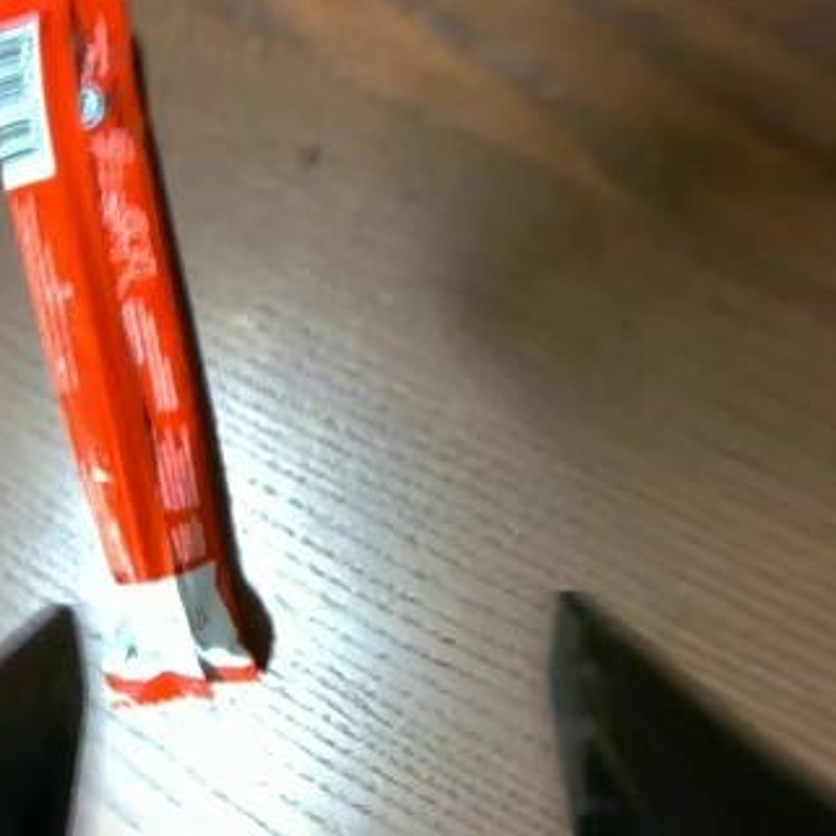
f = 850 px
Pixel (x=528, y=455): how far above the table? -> 0.0 in
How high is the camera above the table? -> 6.5 in
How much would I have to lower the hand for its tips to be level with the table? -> 3.2 in
